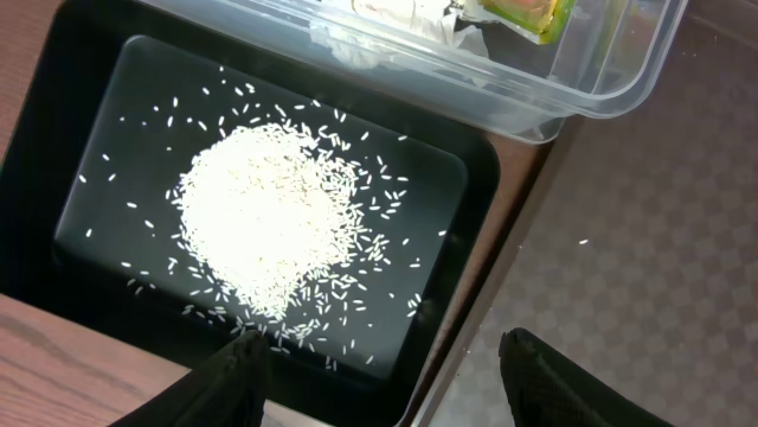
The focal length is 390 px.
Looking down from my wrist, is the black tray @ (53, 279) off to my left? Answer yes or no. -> yes
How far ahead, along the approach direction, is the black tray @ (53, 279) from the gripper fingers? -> around 14.1 cm
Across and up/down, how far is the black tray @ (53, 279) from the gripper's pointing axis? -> 22.2 cm to the left, 8.1 cm down
